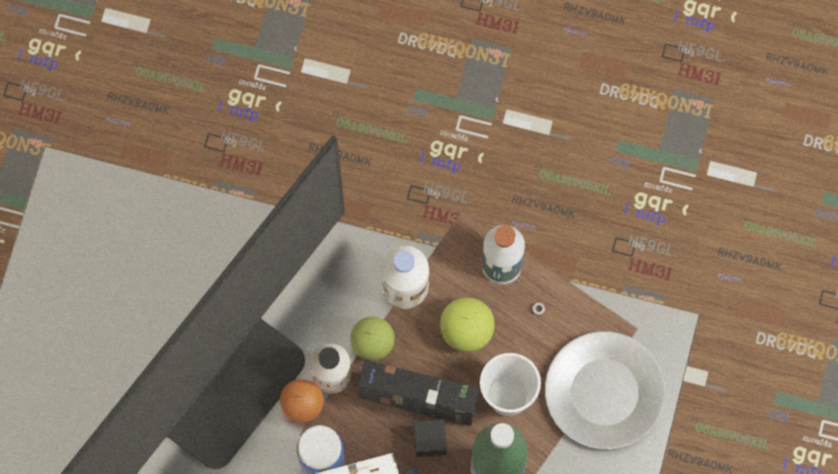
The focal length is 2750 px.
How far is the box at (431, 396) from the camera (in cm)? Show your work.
True size ≈ 16.9 cm
Endpoints: (359, 378), (475, 407)
Apparent size = √((475 - 359)² + (407 - 378)²) = 120 px
Distance = focal length × true size / apparent size = 2750 × 16.9 / 120 = 387.3 cm
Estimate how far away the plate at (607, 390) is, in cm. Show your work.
True size ≈ 17.1 cm
Endpoints: (545, 390), (664, 390)
Apparent size = 664 - 545 = 119 px
Distance = focal length × true size / apparent size = 2750 × 17.1 / 119 = 395.2 cm
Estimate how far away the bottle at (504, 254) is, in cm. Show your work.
True size ≈ 5.5 cm
Endpoints: (483, 253), (522, 256)
Apparent size = √((522 - 483)² + (256 - 253)²) = 39 px
Distance = focal length × true size / apparent size = 2750 × 5.5 / 39 = 387.8 cm
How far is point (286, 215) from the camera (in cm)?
364.4
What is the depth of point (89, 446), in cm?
351.1
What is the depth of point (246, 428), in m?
3.959
